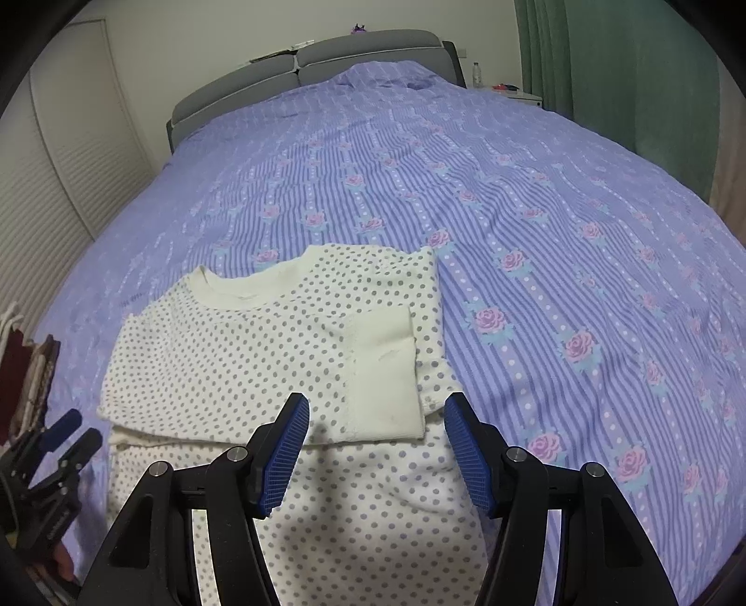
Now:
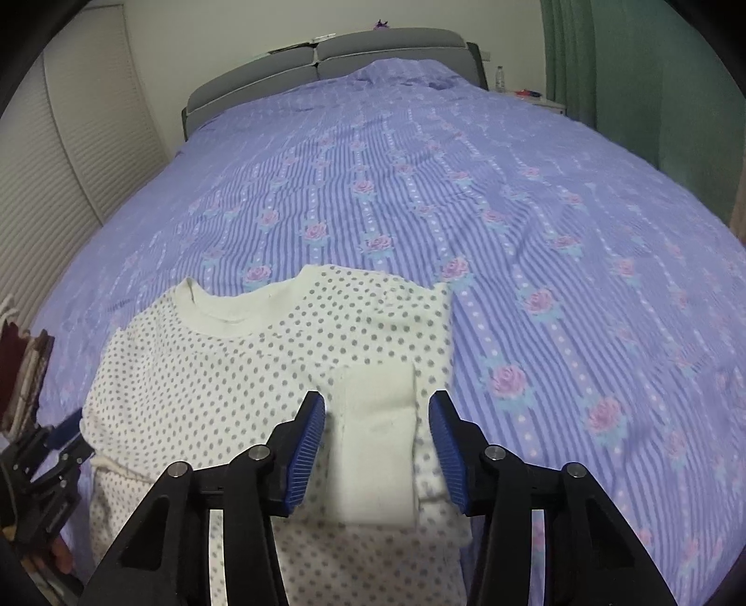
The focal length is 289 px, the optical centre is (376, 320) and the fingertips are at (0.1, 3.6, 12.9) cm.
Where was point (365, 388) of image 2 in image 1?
[370, 328]
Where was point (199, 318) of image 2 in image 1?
[215, 297]
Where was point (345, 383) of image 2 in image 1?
[353, 326]
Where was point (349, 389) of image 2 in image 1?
[357, 330]
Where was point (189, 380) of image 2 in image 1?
[210, 347]
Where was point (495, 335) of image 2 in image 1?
[475, 287]
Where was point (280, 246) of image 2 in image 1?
[285, 233]
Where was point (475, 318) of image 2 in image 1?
[457, 274]
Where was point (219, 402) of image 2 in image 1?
[241, 359]
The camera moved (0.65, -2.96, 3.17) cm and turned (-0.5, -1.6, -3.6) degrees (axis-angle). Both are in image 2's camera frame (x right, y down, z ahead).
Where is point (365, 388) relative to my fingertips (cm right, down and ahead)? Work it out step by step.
Match in image 1: (370, 328)
Lens distortion: small
Corrected for the turn = (370, 328) rotated by (0.5, 1.6, 3.6) degrees = (378, 325)
Parallax in y = 325 - 388 = -63 px
Pixels from centre = 325 - 320 = 5 px
Depth = (focal length * move down - pixels from centre * move ahead) / parallax = (289 * (-2.96) - 5 * 3.17) / (-63) = (-855.44 - 15.85) / (-63) = -871.29 / (-63) = 13.8 cm
Right of the camera = (x - centre x) * depth / focal length = (365 - 376) * 13.8 / 289 = -0.5 cm
Down from the camera = (y - centre y) * depth / focal length = (388 - 320) * 13.8 / 289 = 3.2 cm
From the fingertips = (right, down, depth) - fingertips = (-0.5, 3.2, 13.8) - (0.1, 3.6, 12.9) = (-0.6, -0.4, 0.9) cm
Between the fingers? maybe
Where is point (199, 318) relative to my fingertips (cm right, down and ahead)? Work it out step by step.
Match in image 1: (215, 297)
Lens distortion: too large to triangulate
Estimated depth: about 19.6 cm
Right of the camera: about -13.9 cm
Down from the camera: about -0.2 cm
From the fingertips = (right, down, depth) - fingertips = (-13.9, -0.2, 19.6) - (0.1, 3.6, 12.9) = (-14.0, -3.8, 6.7) cm
Between the fingers? no
